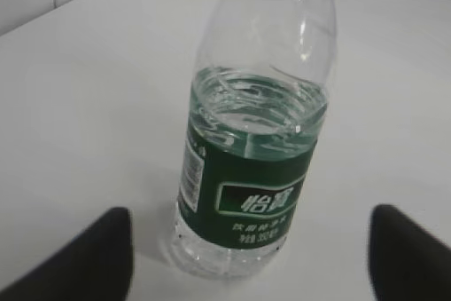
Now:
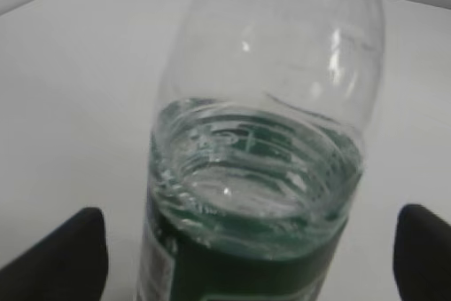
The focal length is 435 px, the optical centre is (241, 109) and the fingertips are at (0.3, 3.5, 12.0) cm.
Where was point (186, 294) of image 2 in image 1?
[210, 181]
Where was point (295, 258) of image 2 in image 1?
[278, 161]
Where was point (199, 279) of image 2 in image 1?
[219, 171]
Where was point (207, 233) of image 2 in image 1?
[224, 142]
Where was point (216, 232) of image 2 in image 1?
[230, 142]
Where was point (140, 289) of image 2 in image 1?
[181, 188]
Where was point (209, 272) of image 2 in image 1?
[224, 166]
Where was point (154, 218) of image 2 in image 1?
[192, 137]
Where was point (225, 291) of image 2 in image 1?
[234, 180]
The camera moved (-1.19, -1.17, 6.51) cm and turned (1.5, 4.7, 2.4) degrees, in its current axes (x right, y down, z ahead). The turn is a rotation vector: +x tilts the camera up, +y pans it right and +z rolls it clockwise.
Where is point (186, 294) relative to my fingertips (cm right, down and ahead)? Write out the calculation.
Same point in image 1: (210, 181)
Lens distortion: small
With the camera's turn undone = (210, 181) rotated by (-1.5, -4.7, -2.4) degrees = (177, 195)
Shift in y = 195 − 294 = -99 px
Pixels from centre = 195 − 109 = 86 px
Depth = (focal length × move down − pixels from centre × move ahead) ÷ shift = (435 × (-1.17) − 86 × 6.51) ÷ (-99) = (-508.95 − 559.86) ÷ (-99) = -1068.81 ÷ (-99) = 10.8 cm
Right of the camera = (x − centre x) × depth ÷ focal length = (186 − 241) × 10.8 ÷ 435 = -1.4 cm
Down from the camera = (y − centre y) × depth ÷ focal length = (294 − 109) × 10.8 ÷ 435 = 4.6 cm
Offset = (right, down, depth) − fingertips = (-1.4, 4.6, 10.8) − (0.3, 3.5, 12.0) = (-1.7, 1.1, -1.2) cm
Between the fingers? yes
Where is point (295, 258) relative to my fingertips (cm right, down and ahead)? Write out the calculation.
Same point in image 1: (278, 161)
Lens distortion: small
With the camera's turn undone = (278, 161) rotated by (-1.5, -4.7, -2.4) degrees = (245, 172)
Shift in y = 172 − 258 = -86 px
Pixels from centre = 172 − 109 = 63 px
Depth = (focal length × move down − pixels from centre × move ahead) ÷ shift = (435 × (-1.17) − 63 × 6.51) ÷ (-86) = (-508.95 − 410.13) ÷ (-86) = -919.08 ÷ (-86) = 10.7 cm
Right of the camera = (x − centre x) × depth ÷ focal length = (295 − 241) × 10.7 ÷ 435 = 1.3 cm
Down from the camera = (y − centre y) × depth ÷ focal length = (258 − 109) × 10.7 ÷ 435 = 3.7 cm
Offset = (right, down, depth) − fingertips = (1.3, 3.7, 10.7) − (0.3, 3.5, 12.0) = (1.0, 0.2, -1.3) cm
Between the fingers? yes
